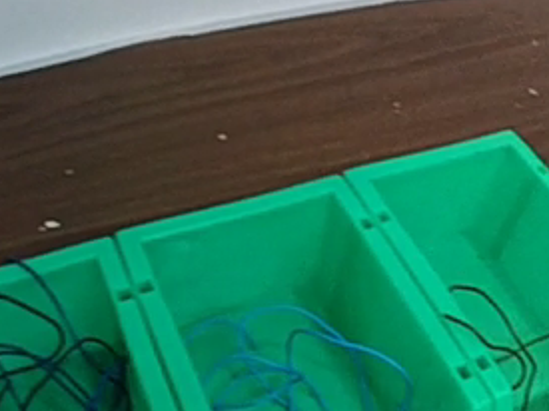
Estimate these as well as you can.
Of the spot at pixel [108, 96] and the spot at pixel [474, 28], the more distant from the viewpoint is the spot at pixel [474, 28].
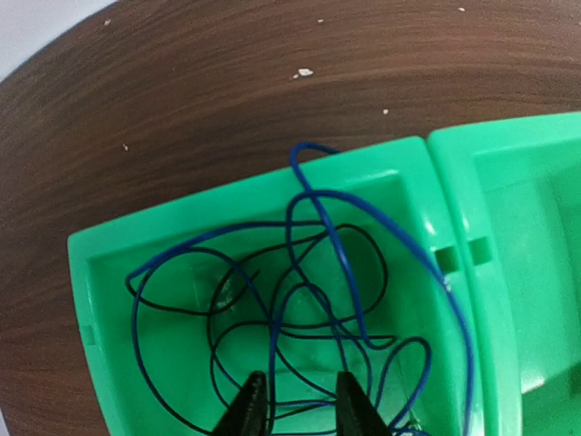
Of the spot at pixel [472, 325] and the spot at pixel [333, 86], the more distant from the viewpoint is the spot at pixel [333, 86].
